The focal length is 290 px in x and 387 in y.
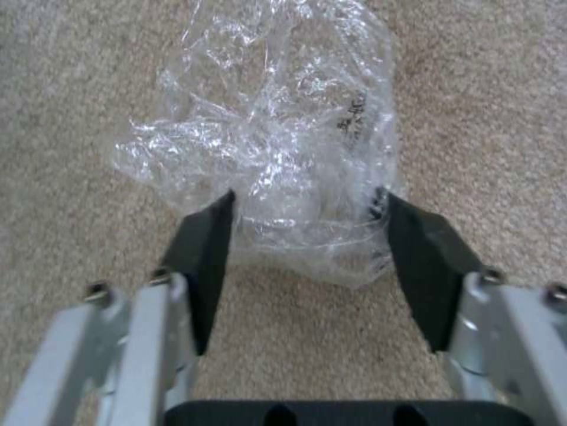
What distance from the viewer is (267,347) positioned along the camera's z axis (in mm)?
164

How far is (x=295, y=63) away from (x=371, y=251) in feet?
0.260

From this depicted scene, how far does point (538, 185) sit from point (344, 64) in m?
0.122

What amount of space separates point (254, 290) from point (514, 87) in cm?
17.0

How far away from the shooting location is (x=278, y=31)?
0.485 ft

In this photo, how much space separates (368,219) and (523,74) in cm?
11.7

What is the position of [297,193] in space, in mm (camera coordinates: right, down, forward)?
(7, -7, 135)

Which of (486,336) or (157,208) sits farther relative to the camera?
(157,208)

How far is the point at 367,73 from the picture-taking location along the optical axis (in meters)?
0.146

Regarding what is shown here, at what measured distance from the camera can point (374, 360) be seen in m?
0.157

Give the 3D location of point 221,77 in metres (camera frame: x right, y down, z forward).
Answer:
(-0.032, -0.053, 0.150)

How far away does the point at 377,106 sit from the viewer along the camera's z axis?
0.144 m

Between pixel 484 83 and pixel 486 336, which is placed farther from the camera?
pixel 484 83

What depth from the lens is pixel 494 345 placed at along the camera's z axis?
6.9cm

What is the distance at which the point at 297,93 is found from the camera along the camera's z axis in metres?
0.144

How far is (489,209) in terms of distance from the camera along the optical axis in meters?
0.163

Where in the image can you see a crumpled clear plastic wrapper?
[266,148]

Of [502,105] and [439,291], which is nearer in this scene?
[439,291]
